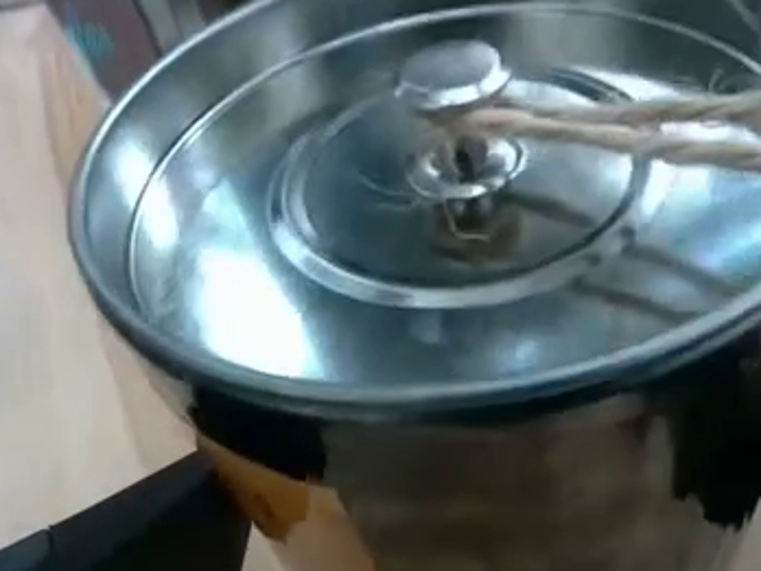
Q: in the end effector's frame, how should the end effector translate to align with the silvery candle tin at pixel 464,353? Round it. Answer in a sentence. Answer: In the wrist camera view, aligning the jaws with the silvery candle tin at pixel 464,353 takes a move of 0.01m to the left and 0.03m up.
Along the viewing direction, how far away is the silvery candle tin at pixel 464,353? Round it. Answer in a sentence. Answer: Seen from the camera, the silvery candle tin at pixel 464,353 lies at a depth of 0.07m.
